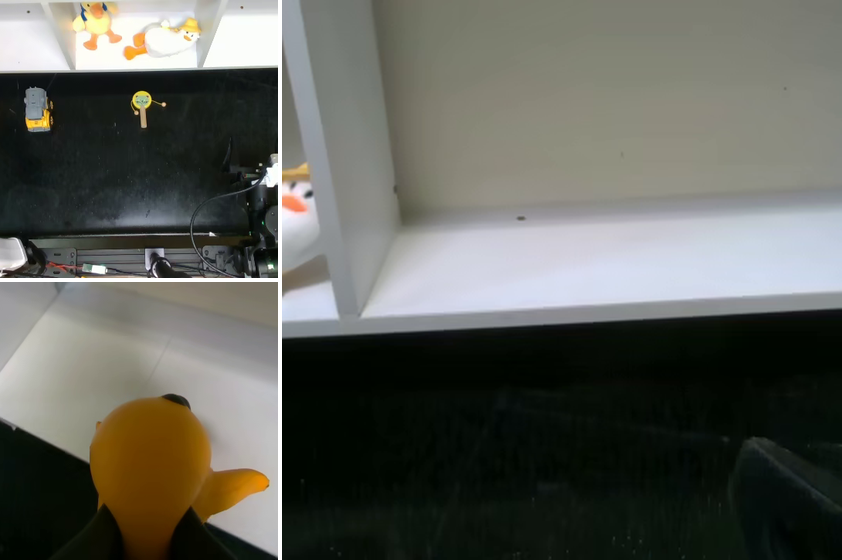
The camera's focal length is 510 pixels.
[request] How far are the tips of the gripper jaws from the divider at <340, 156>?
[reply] 23.5 cm.
